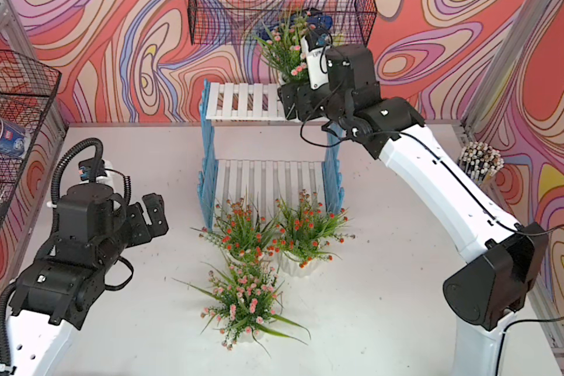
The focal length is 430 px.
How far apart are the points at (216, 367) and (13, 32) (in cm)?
87.2
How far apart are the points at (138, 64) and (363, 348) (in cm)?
85.3
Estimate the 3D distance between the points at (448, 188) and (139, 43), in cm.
81.7
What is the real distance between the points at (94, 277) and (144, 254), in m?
0.47
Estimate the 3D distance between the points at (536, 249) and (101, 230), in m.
0.52
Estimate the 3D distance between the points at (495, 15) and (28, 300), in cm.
111.2
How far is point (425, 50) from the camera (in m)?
1.10
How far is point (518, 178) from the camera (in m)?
1.05
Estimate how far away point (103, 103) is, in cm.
120.7
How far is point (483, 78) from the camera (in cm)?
115.4
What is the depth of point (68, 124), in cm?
125.2
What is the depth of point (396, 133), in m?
0.56
